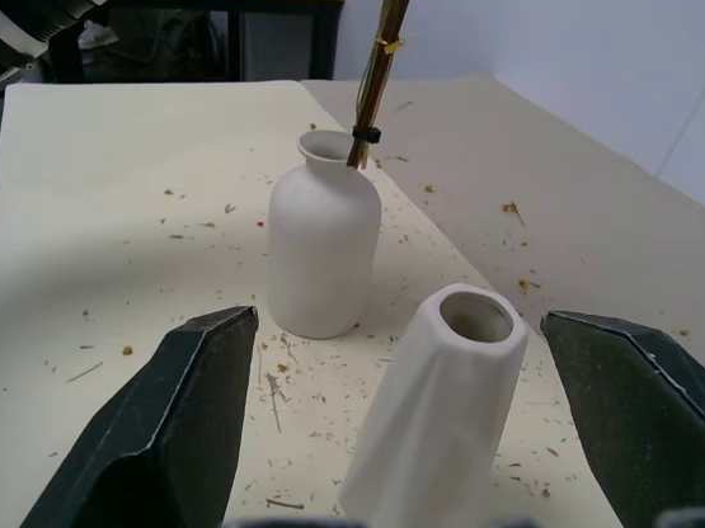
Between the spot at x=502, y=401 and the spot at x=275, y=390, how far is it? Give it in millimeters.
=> 171 millimeters
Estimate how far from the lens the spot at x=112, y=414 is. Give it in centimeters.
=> 6 centimeters
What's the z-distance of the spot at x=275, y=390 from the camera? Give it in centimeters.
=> 33 centimeters
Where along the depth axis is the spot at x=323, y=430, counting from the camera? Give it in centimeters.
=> 31 centimeters
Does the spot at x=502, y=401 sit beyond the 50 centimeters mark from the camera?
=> No
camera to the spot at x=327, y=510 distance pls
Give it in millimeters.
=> 271 millimeters
